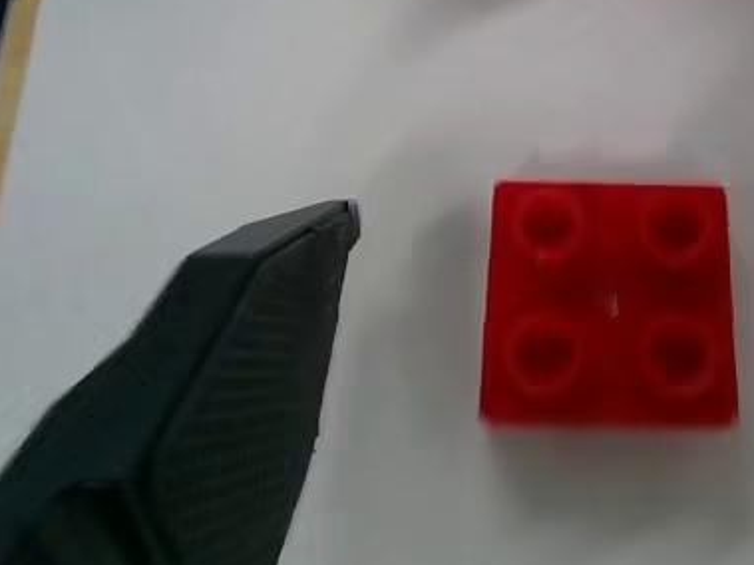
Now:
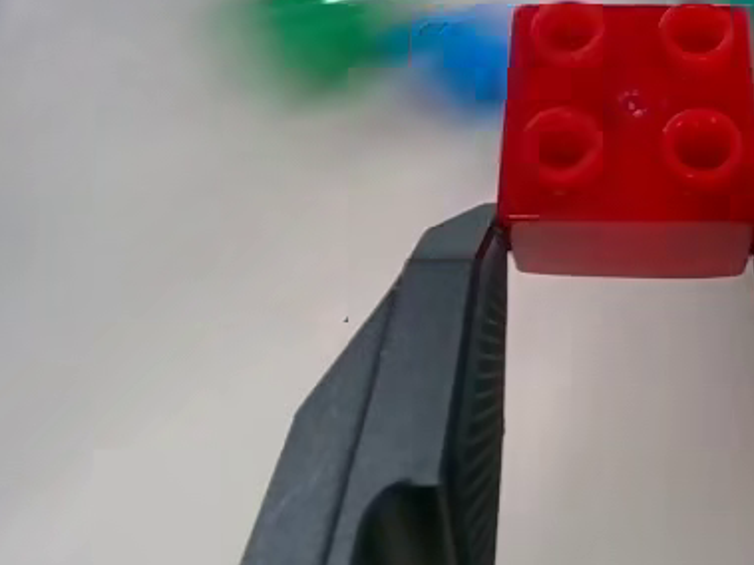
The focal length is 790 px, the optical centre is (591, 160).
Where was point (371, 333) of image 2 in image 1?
on the gripper
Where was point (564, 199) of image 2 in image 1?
moved
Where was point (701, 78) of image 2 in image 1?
moved
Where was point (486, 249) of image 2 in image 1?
on the gripper
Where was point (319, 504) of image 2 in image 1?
on the gripper
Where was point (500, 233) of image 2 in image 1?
on the gripper
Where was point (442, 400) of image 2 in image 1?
on the gripper
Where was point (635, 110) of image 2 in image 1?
moved
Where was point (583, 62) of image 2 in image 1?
moved
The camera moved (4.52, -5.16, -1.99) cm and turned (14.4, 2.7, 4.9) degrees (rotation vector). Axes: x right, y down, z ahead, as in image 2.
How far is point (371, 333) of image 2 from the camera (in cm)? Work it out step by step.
In image 1: it moves with the camera, so can't triangulate
Depth ≈ 7.0 cm
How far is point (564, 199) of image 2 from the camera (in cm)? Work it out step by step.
In image 1: it moved, so can't triangulate
Depth ≈ 9.2 cm
